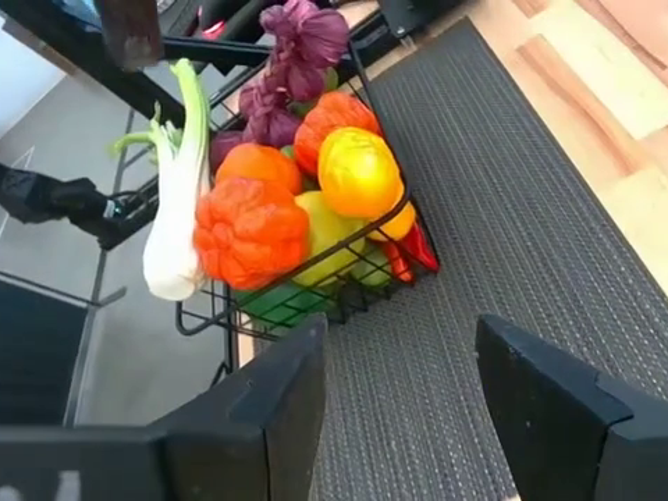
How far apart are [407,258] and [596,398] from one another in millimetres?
340

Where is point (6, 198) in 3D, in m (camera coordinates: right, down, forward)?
(-0.466, -0.074, 0.672)

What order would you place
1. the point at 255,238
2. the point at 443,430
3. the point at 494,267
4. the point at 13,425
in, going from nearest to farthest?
the point at 255,238 < the point at 443,430 < the point at 494,267 < the point at 13,425

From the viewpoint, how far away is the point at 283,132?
0.44 metres

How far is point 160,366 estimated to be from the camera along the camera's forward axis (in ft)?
6.37

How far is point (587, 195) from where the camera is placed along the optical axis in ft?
1.14

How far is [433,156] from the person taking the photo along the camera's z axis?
18.16 inches

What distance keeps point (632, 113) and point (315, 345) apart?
1.284ft

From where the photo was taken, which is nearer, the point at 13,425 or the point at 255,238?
the point at 255,238

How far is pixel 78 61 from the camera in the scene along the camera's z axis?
1.744 feet

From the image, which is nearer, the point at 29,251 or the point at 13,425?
the point at 13,425

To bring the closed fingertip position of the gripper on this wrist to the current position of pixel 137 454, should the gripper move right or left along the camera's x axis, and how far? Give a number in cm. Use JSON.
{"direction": "left", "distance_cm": 3.3}

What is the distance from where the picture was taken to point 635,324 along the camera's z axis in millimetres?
289

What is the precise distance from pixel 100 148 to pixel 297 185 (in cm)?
354.0

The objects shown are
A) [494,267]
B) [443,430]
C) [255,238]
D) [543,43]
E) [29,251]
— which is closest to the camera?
[255,238]

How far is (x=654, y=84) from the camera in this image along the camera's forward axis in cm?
35.6

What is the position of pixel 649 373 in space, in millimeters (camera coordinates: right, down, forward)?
(202, 79, 273)

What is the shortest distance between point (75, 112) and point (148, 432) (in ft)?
15.98

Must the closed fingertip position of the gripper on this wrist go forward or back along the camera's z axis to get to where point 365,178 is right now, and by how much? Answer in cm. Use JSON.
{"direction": "forward", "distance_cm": 17.2}

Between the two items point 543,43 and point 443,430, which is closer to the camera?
point 443,430

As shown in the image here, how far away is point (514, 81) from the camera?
444 millimetres

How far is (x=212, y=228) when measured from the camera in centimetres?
30.3

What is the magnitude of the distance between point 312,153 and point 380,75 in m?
0.26

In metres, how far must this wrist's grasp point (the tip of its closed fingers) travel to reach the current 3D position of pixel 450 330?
0.27

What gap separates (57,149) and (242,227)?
174.10 inches

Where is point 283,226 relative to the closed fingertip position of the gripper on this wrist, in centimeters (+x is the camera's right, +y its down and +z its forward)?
(-5.0, -3.5, 18.5)

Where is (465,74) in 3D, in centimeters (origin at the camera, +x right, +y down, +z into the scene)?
(14.5, -19.4, 48.8)
